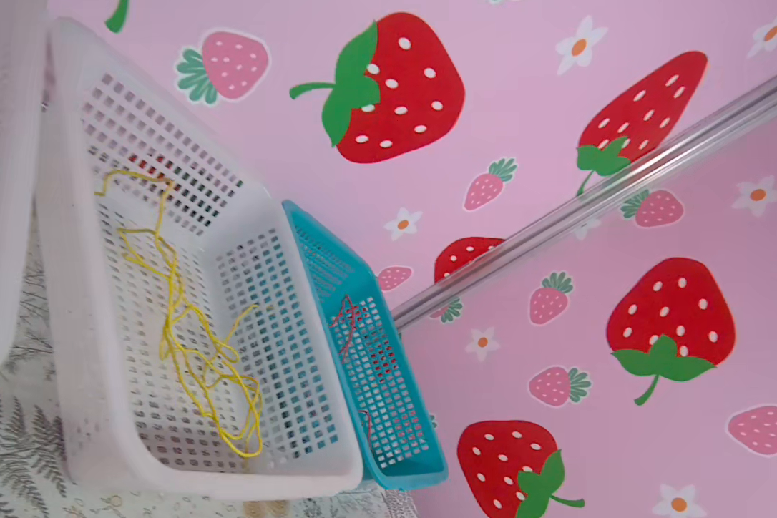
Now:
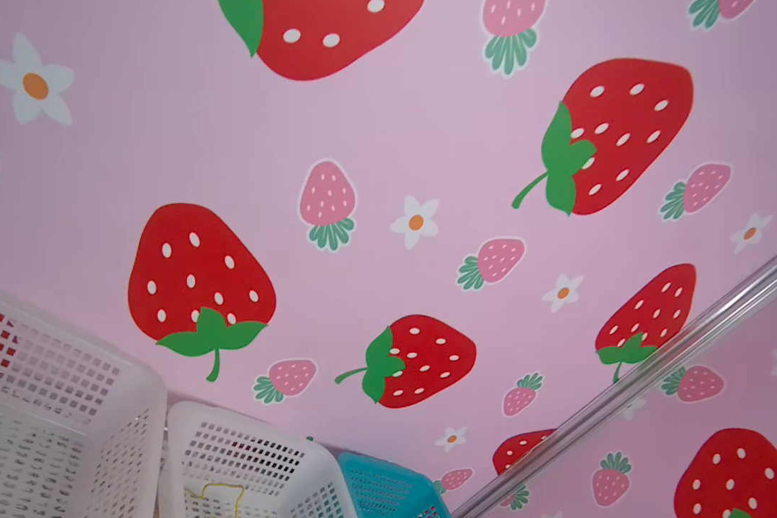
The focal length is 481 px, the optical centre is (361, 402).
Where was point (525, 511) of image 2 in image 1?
[455, 325]
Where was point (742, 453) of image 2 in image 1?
[682, 282]
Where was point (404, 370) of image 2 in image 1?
[377, 104]
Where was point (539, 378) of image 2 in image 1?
[512, 167]
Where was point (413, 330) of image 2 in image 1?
[403, 42]
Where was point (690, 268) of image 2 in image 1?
[702, 62]
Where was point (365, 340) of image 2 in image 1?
[341, 38]
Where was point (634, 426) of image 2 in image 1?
[585, 246]
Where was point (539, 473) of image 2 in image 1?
[476, 286]
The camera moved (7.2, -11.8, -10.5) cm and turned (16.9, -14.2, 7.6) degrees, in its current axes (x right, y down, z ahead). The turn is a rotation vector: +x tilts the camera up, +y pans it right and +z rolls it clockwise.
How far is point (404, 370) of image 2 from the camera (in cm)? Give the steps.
Same point in image 1: (377, 104)
Lens distortion: small, but non-square pixels can throw off triangulation
Depth by eye ≈ 74.5 cm
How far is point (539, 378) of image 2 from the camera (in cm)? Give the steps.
Same point in image 1: (512, 167)
Lens distortion: small, but non-square pixels can throw off triangulation
Depth by eye ≈ 83.9 cm
